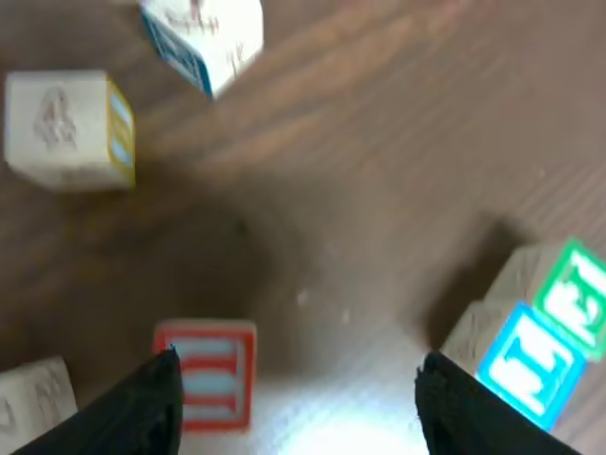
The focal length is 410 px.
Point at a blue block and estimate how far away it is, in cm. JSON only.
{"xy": [530, 370], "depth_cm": 13.0}
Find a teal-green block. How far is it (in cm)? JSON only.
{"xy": [582, 293], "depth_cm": 13.7}
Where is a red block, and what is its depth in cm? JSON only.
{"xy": [207, 377], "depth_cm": 11.9}
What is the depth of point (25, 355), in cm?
14.2
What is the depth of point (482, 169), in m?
0.17
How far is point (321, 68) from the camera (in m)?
0.17
